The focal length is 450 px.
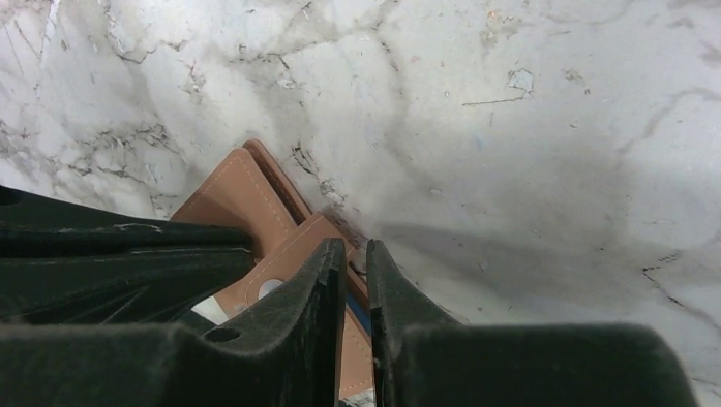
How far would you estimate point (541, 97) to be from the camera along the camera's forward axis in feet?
0.372

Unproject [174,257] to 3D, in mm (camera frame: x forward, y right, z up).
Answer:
(156, -64, -19)

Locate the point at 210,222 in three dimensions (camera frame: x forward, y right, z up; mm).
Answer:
(187, -62, -8)

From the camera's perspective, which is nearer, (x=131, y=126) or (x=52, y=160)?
(x=131, y=126)

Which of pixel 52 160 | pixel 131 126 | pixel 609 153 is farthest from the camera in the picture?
pixel 52 160

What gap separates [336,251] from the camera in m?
0.132

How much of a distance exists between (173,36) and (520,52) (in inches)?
5.59

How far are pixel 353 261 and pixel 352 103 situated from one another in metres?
0.063

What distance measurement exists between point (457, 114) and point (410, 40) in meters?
0.025

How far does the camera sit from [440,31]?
0.122 meters

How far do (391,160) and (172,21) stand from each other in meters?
0.111

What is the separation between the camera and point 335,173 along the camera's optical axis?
16.4 cm

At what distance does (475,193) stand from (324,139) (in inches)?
2.27

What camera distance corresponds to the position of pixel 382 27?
13.1cm

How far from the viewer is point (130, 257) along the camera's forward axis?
0.149 m

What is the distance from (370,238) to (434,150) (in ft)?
0.151

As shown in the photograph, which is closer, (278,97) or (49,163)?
(278,97)

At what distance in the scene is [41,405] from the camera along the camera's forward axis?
0.031 metres

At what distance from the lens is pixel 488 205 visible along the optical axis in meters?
0.134

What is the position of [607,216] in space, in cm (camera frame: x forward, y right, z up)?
(11.6, 6.5, -0.3)

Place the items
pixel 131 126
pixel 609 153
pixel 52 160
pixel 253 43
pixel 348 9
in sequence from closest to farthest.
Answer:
pixel 609 153
pixel 348 9
pixel 253 43
pixel 131 126
pixel 52 160

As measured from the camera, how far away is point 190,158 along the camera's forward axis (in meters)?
0.212
